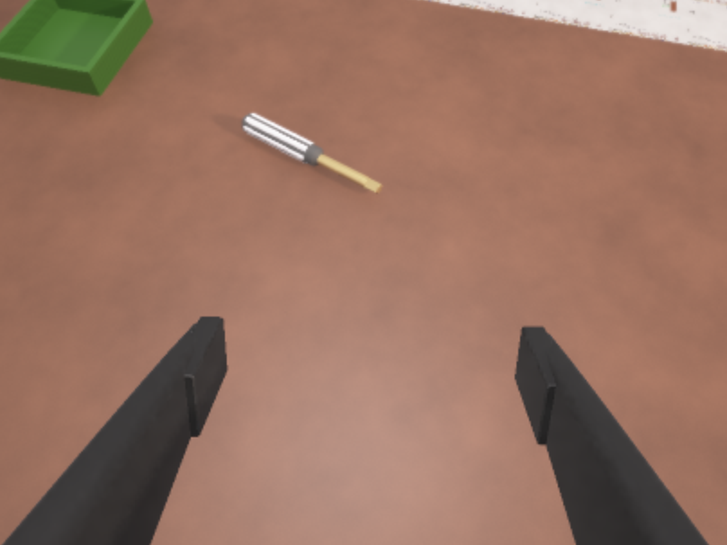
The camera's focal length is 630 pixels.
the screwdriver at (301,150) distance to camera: 457 mm
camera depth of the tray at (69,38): 549 mm
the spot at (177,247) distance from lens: 429 mm
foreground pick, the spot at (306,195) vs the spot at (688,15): The spot at (306,195)
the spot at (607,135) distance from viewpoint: 476 mm
